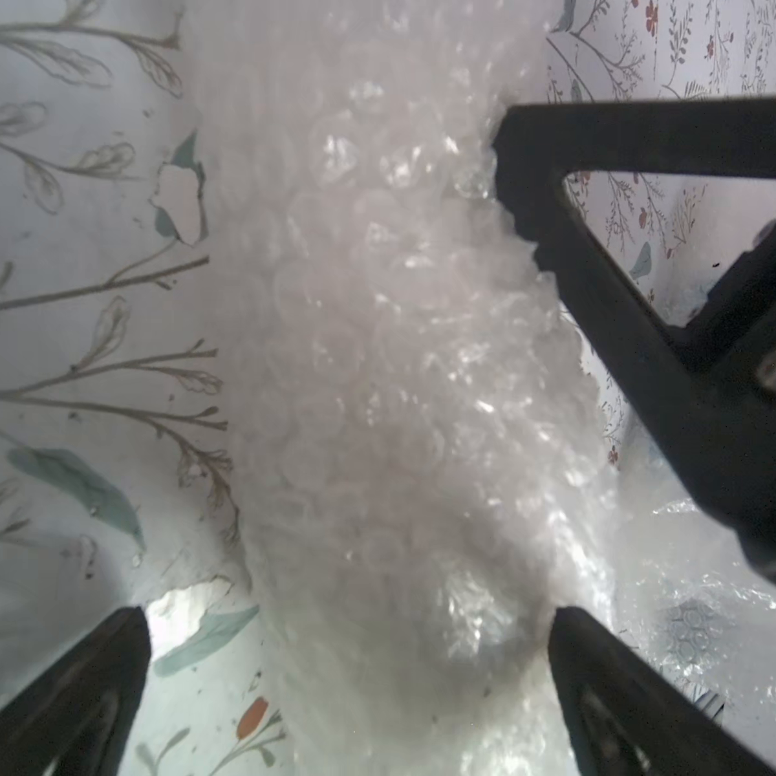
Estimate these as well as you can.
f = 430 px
Prompt: How far does the wrap at 374,403 lie from the point of view of this shot (cm)? A rough figure will do. Digits only.
Response: 9

Prompt: Sideways and up-down adjustment to point the claw at the wrap at 374,403 (cm)? A rough figure will do.
Response: 0 to the right, 5 up

